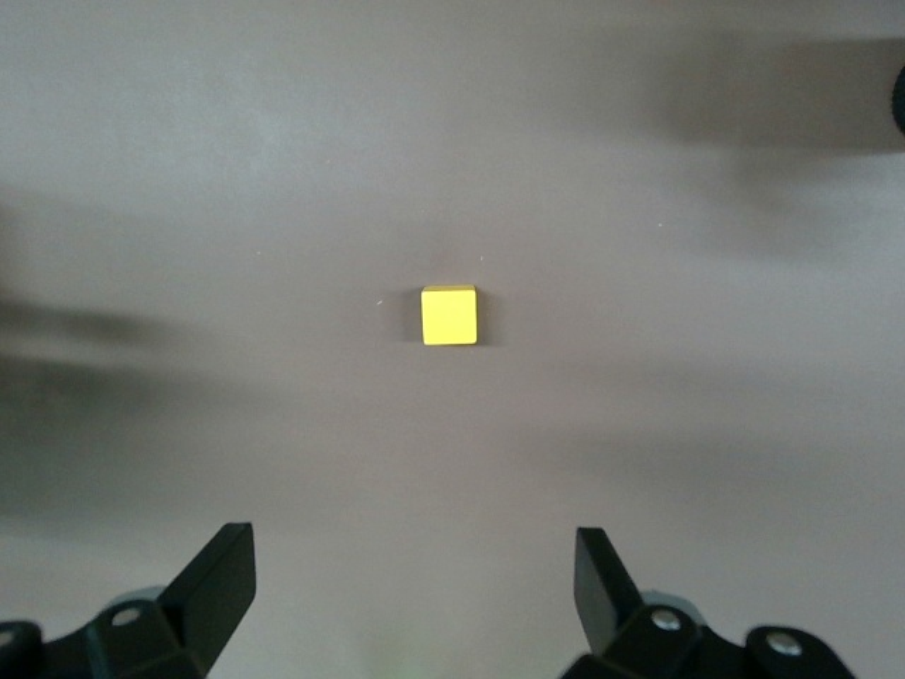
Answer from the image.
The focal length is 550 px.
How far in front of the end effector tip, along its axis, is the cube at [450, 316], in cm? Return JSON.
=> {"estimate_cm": 34.7}
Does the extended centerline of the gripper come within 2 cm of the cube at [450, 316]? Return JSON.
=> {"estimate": false}
